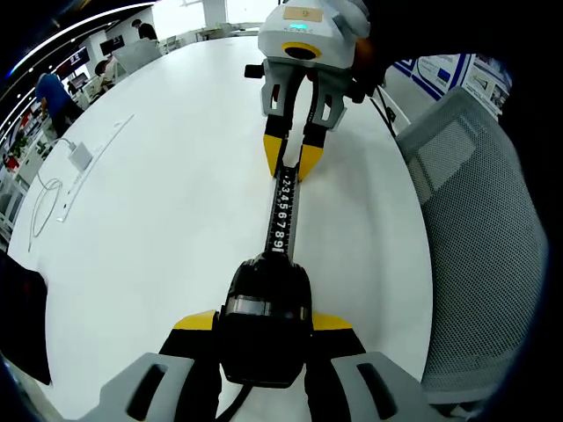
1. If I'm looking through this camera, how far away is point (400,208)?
20.2 cm
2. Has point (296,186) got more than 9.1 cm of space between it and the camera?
yep
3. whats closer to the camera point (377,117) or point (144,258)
point (144,258)
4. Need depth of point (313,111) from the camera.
15.4 cm
